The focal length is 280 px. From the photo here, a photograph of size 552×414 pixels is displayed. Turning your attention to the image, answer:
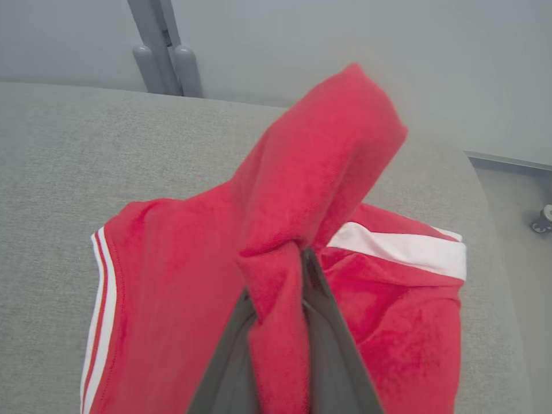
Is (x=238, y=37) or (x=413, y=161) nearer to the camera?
(x=413, y=161)

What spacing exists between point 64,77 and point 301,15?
47.8cm

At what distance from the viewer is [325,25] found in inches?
17.82

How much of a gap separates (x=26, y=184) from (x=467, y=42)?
0.601 m

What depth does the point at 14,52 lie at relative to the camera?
0.512m

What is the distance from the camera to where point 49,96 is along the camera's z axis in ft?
1.050

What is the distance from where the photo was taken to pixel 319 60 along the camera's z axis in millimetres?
505

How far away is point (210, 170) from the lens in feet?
0.913

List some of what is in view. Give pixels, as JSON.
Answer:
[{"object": "garment", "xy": [282, 230]}]

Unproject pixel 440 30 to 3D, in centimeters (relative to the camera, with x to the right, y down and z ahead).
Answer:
(24.8, -26.6, 43.5)

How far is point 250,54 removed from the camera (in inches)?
19.88

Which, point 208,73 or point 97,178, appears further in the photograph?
point 208,73

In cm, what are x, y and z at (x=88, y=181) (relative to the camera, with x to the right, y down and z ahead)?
(-16.9, -2.3, 25.8)

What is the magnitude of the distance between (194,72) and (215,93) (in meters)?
0.057

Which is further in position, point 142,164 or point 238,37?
point 238,37

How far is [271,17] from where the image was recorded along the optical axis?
44.8 cm

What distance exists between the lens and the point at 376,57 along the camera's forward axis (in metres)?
0.486

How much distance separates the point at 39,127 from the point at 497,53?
0.632 m
